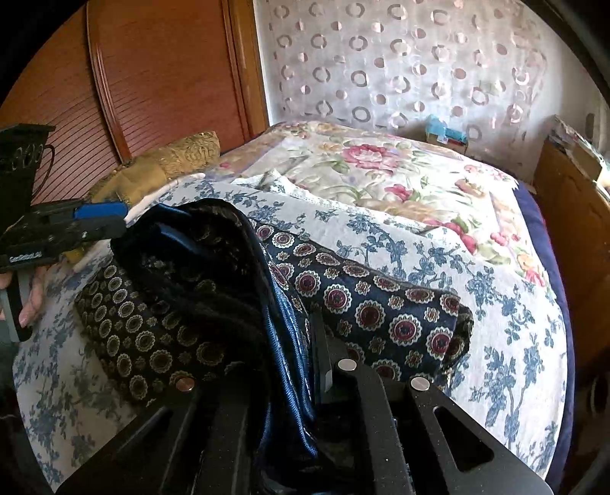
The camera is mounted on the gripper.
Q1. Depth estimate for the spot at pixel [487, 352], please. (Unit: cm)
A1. 12.8 cm

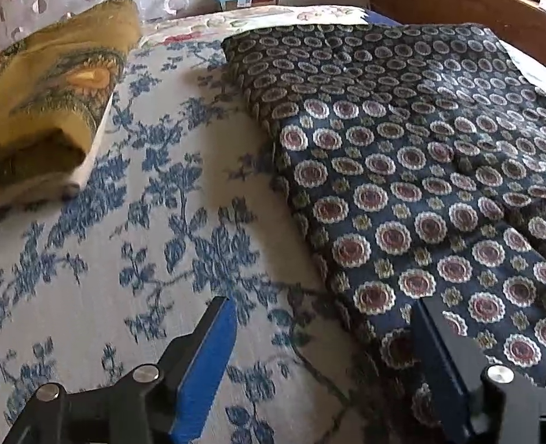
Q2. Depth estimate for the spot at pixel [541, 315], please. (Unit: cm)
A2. 11.0 cm

